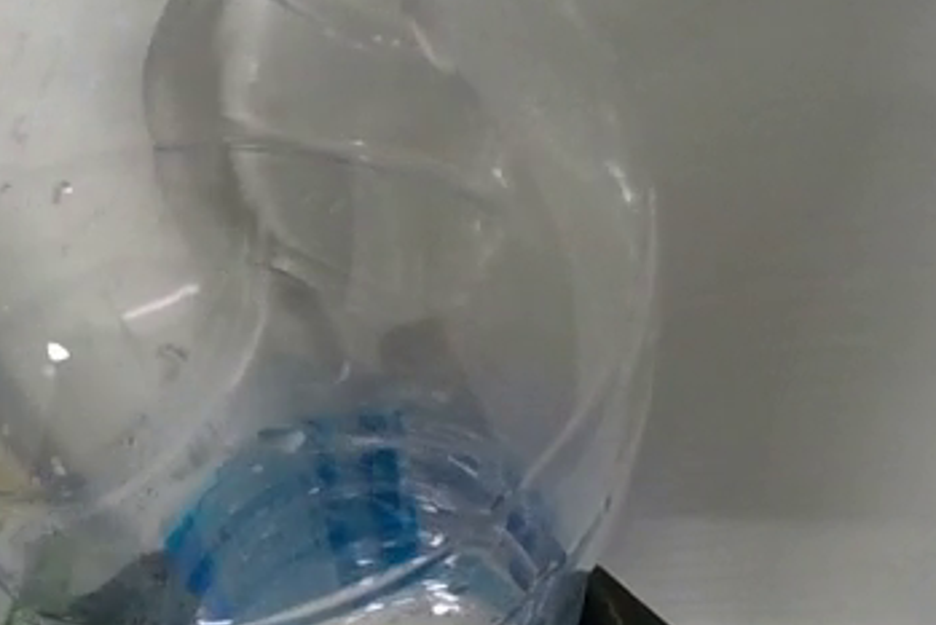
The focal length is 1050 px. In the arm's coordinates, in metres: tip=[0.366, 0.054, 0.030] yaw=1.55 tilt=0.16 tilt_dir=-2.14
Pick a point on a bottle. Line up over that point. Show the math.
Bottle: at (258, 237)
Where the gripper would land: (371, 578)
Offset right in the image ≈ -0.015 m
Offset up in the image ≈ 0.048 m
Image right, in the arm's axes = (cos(yaw), sin(yaw)) = (cos(1.55), sin(1.55)) = (0.021, 1.000)
Image up, in the arm's axes = (-sin(yaw), cos(yaw)) = (-1.000, 0.021)
Move = offset right × image right + offset up × image up = -0.015 × (0.021, 1.000) + 0.048 × (-1.000, 0.021) = (-0.048, -0.014) m
Target = tip + move = (0.366, 0.054) + (-0.048, -0.014) = (0.318, 0.040) m
Length of the move = √((-0.048)² + (-0.014)²) = 0.050 m
Lined up before moving (within 0.02 m)? 0.050 ≥ 0.02, so no
